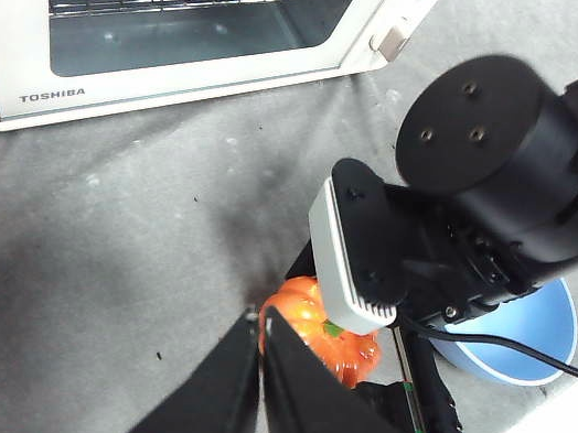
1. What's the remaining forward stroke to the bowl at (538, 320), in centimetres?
24
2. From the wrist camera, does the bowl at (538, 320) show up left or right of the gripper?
right
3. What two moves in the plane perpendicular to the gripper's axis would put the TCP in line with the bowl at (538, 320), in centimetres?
23 to the right, then 17 down
